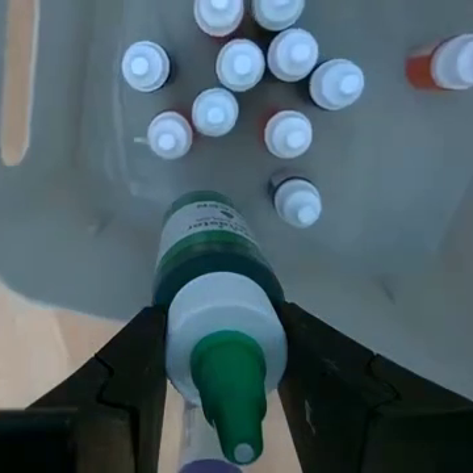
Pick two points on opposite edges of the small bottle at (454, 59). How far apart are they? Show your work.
True size ≈ 1.8 cm
Edge pixels: (448, 40), (464, 88)
Size in the image = √((464 − 448)² + (88 − 40)²) = 51 px
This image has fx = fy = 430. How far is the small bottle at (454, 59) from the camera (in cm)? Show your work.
Depth = focal length × true size ÷ size in the image = 430 × 1.8 ÷ 51 = 15.2 cm
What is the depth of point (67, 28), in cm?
18.6
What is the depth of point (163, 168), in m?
0.20
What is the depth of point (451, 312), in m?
0.17
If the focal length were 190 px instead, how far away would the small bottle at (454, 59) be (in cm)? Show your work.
Depth = focal length × true size ÷ size in the image = 190 × 1.8 ÷ 51 = 6.7 cm
